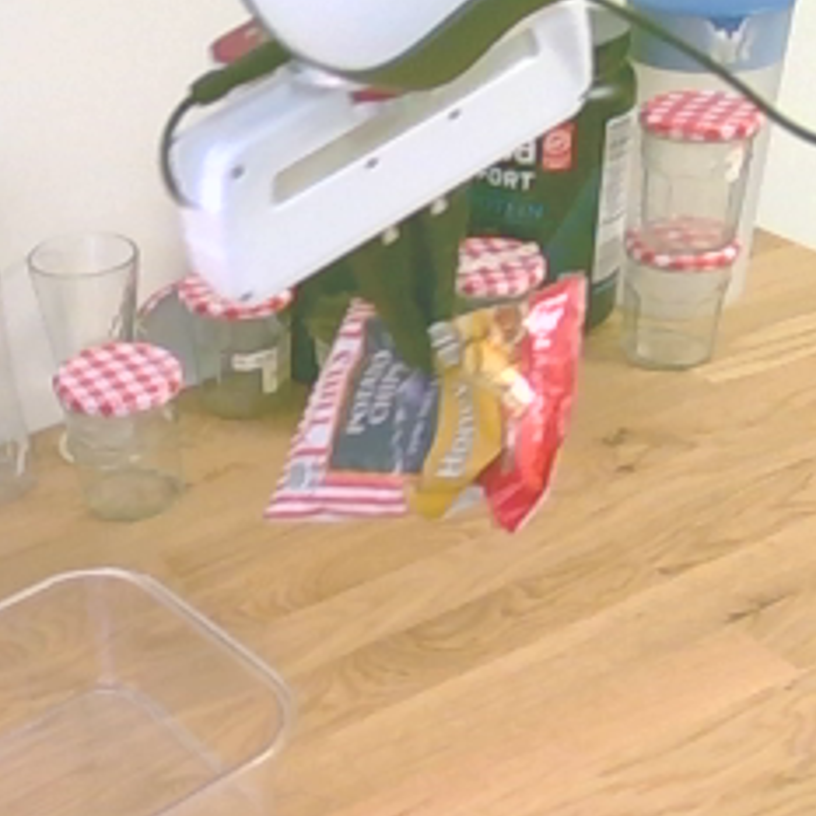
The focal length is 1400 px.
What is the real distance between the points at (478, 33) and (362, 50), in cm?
3.5
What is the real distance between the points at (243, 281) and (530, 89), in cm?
15.5
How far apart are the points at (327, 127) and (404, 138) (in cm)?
4.2
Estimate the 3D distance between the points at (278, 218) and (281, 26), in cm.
15.8
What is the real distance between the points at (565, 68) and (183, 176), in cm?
18.5
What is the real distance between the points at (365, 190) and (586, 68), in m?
0.119
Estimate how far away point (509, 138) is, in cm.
61.6
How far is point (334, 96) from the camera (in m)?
0.556
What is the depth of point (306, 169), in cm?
57.1
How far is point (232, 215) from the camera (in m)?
0.561
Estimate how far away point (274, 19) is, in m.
0.417
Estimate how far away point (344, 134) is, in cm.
57.2
